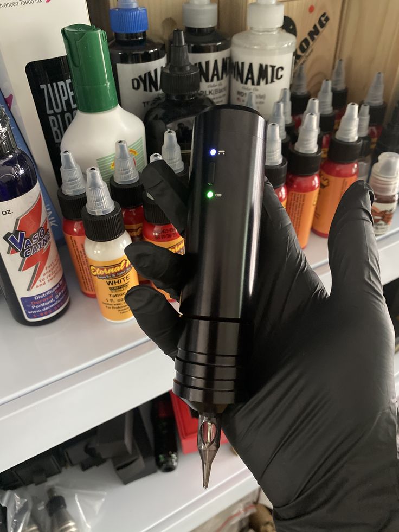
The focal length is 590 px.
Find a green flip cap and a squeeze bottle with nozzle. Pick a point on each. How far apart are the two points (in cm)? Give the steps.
Green flip cap: pixel (89, 67), depth ≈ 44.8 cm
Squeeze bottle with nozzle: pixel (107, 249), depth ≈ 45.1 cm
Gap across the image ≈ 13.8 cm
Depth gap = 45.1 − 44.8 = 0.3 cm
Total distance = √(gap across the image² + depth gap²) = √(13.8² + 0.3²) = 13.8 cm
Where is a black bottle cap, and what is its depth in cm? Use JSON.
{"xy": [179, 69], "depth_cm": 48.8}
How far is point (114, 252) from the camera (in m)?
0.45
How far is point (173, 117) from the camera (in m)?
0.51
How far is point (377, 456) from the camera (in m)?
0.39
